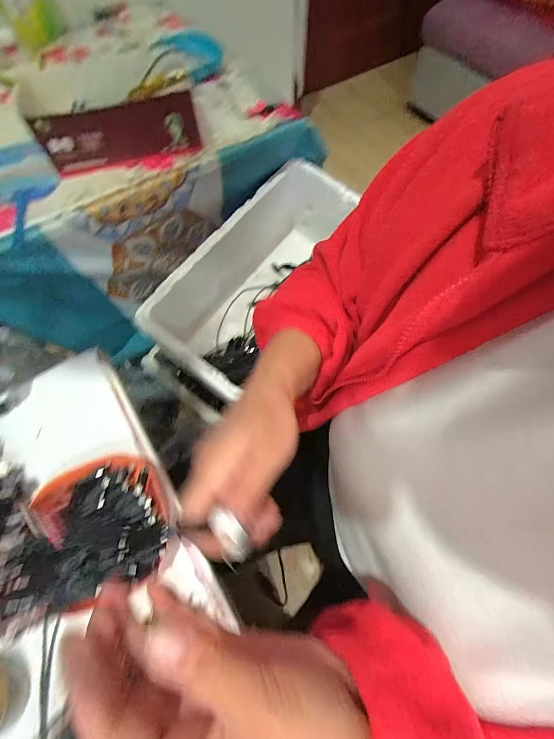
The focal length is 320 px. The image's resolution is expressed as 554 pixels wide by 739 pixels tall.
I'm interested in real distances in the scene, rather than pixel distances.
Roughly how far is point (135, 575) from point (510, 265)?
0.39 m

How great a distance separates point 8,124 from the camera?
0.60 meters

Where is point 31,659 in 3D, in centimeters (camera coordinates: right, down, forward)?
(-24.2, 28.5, 31.9)

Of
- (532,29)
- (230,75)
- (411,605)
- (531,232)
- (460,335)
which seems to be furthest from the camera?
(532,29)

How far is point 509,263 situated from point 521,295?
0.052 feet

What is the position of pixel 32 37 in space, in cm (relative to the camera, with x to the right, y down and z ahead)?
(-49.1, -66.6, 64.9)

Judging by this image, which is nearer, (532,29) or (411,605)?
(411,605)

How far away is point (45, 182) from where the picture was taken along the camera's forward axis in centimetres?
53.7

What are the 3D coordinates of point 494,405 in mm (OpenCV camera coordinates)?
(114, 19, 170)

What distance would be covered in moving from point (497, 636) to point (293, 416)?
16.5 centimetres

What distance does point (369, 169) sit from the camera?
154.1 centimetres

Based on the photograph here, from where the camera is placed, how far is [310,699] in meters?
0.14

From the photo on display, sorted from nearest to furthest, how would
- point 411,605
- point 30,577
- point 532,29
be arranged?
point 411,605 → point 30,577 → point 532,29

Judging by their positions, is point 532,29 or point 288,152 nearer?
point 288,152

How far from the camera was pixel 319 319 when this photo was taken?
0.30 m

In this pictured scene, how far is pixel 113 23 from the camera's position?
2.365 feet

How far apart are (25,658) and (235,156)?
0.77 meters

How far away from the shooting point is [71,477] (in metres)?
0.34

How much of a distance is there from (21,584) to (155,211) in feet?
1.90

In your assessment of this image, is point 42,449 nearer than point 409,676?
No

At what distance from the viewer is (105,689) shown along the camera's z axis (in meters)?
0.14

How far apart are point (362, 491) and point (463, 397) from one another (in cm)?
12.3

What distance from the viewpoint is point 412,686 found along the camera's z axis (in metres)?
0.16
